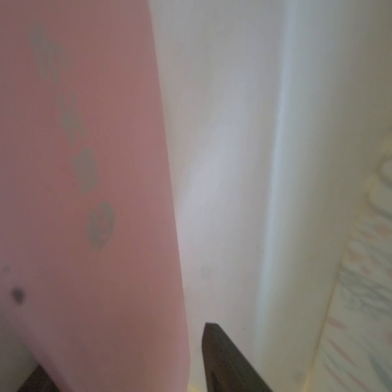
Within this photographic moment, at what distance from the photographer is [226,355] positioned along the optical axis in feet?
0.249

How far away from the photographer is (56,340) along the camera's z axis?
2.73 inches

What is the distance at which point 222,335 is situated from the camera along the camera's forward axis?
0.279 feet

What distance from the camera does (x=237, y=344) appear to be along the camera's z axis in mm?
239

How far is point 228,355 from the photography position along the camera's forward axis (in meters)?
0.076
